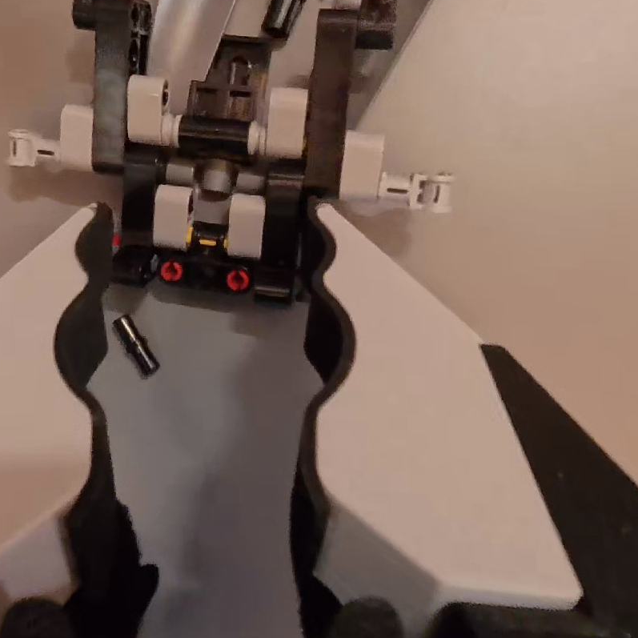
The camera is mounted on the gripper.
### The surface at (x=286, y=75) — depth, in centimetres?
15.6 cm

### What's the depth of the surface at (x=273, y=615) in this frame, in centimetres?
16.5 cm

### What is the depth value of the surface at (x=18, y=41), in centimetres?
15.5 cm

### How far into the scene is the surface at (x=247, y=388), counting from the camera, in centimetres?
16.2 cm

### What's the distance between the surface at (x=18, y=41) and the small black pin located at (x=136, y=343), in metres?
0.087 m

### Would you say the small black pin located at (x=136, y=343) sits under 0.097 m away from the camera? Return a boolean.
false

